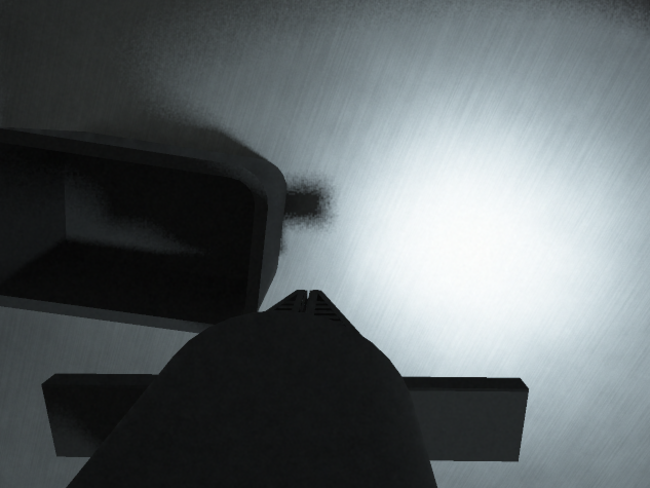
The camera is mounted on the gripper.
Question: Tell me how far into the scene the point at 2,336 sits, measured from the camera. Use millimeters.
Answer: Depth: 253mm.

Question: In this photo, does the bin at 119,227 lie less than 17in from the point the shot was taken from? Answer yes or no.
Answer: yes

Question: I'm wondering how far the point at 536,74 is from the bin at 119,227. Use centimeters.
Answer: That's roughly 24.6cm.

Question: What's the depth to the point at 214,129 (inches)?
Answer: Depth: 8.6in.

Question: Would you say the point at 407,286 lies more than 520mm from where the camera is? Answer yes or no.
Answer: no

